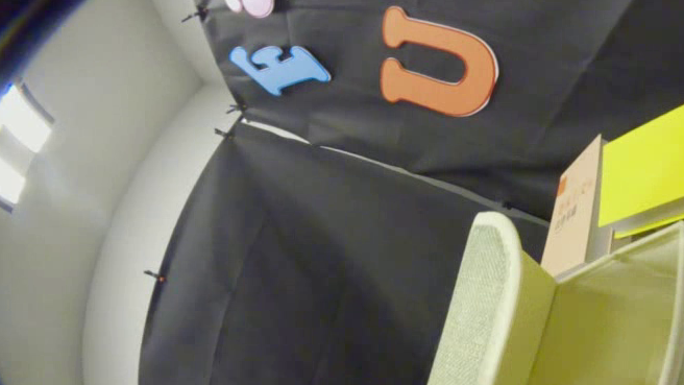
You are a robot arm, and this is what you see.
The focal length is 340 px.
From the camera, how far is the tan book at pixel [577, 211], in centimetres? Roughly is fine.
about 46 cm
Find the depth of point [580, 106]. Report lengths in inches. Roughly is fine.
about 22 in
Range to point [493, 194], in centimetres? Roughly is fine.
about 94 cm
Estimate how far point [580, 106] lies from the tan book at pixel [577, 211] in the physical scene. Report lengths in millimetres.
about 296 mm
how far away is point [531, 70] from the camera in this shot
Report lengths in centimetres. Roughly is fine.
about 58 cm
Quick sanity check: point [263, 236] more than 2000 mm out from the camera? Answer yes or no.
no
